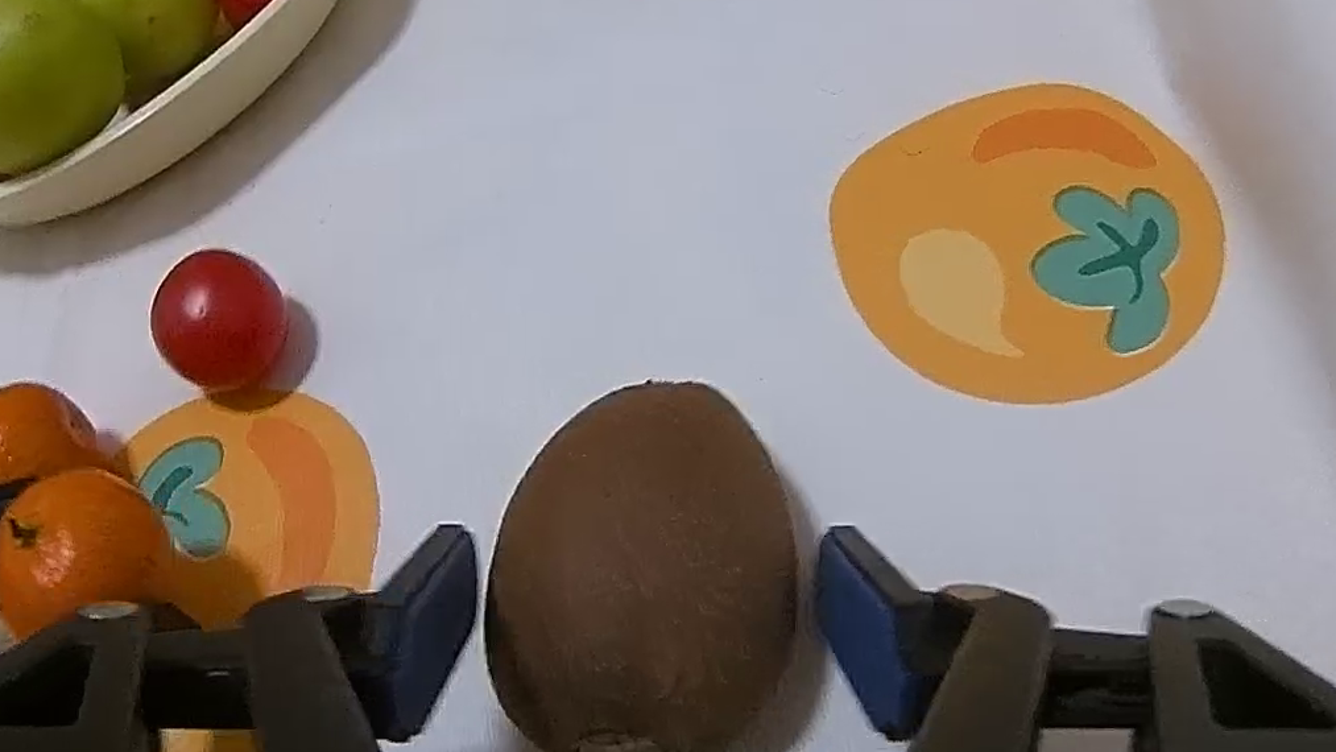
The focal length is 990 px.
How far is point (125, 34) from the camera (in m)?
0.25
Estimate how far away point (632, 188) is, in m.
0.23
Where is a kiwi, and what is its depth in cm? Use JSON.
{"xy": [641, 600], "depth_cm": 12.6}
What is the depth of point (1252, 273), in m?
0.18
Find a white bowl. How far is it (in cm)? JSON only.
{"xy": [231, 77], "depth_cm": 24.1}
